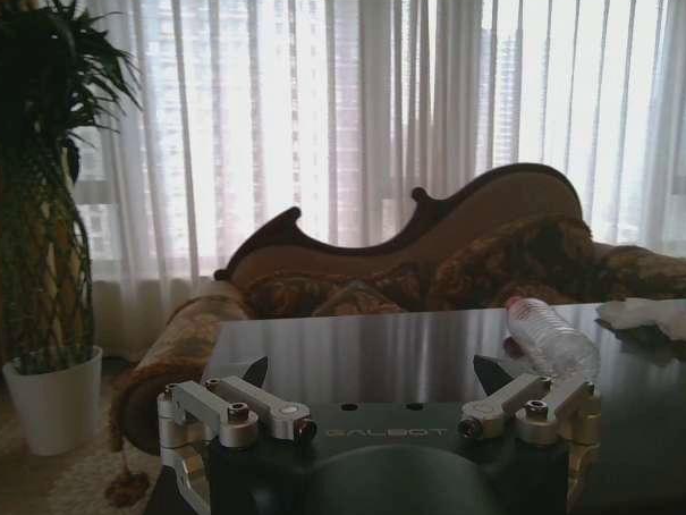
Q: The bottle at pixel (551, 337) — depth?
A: ~473 millimeters.
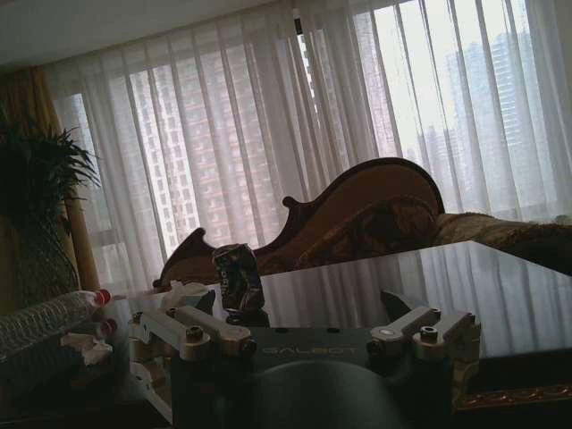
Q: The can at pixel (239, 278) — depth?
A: ~492 millimeters.
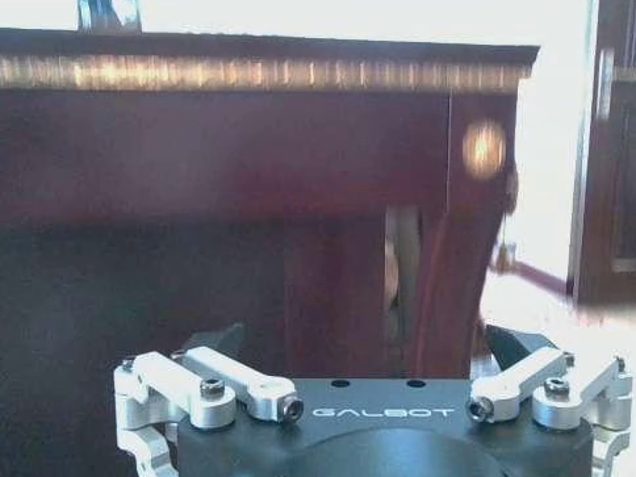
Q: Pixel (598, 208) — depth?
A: ~1856 millimeters.
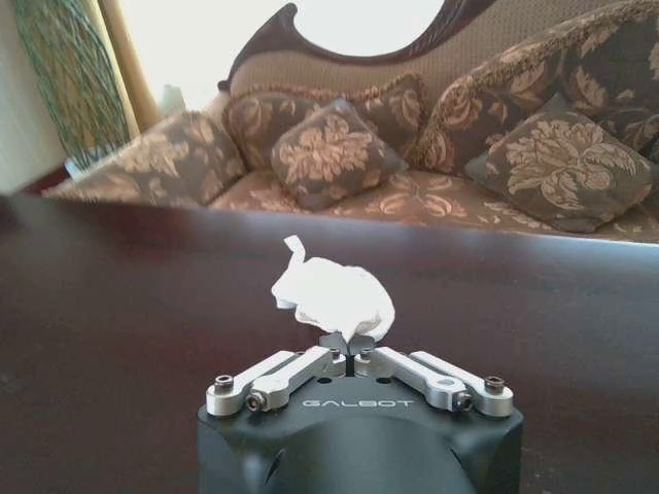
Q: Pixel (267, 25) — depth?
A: ~1477 millimeters.
